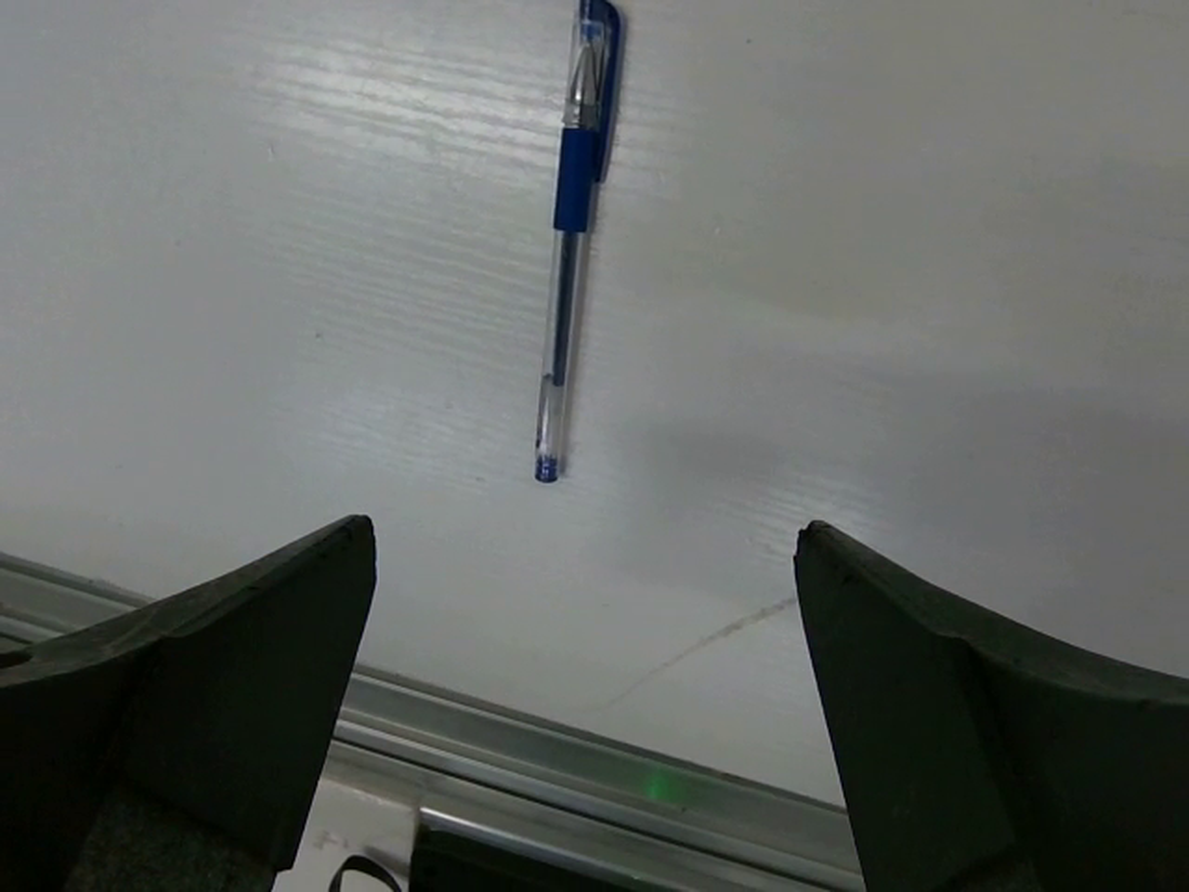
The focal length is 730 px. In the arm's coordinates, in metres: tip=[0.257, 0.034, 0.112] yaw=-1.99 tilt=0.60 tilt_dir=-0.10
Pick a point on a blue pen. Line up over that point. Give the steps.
Blue pen: pixel (597, 28)
Spot straight below the gripper: (658, 411)
Error right in the picture: about -0.018 m
Error up in the picture: about 0.111 m
Picture right, in the arm's axes = (cos(yaw), sin(yaw)) = (cos(-1.99), sin(-1.99)) = (-0.407, -0.913)
Picture up, in the arm's axes = (-sin(yaw), cos(yaw)) = (0.913, -0.407)
Move = error right * picture right + error up * picture up = -0.018 * (-0.407, -0.913) + 0.111 * (0.913, -0.407) = (0.109, -0.029) m
New position = tip + move = (0.257, 0.034) + (0.109, -0.029) = (0.366, 0.005) m
Length of the move = sqrt(0.109^2 + (-0.029)^2) = 0.113 m
Lined up already (within 0.02 m)? 0.113 >= 0.02, so no
